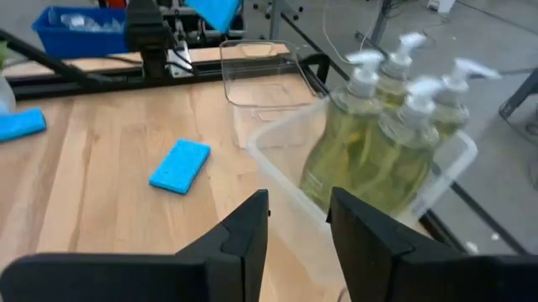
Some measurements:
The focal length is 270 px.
- To bring the blue sponge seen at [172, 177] to the middle of the view, should the image content be dragged right or left? Format: JSON
- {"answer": "right"}
- Pushing it away from the image centre, which direction does the blue sponge go: left or right? Format: JSON
- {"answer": "left"}
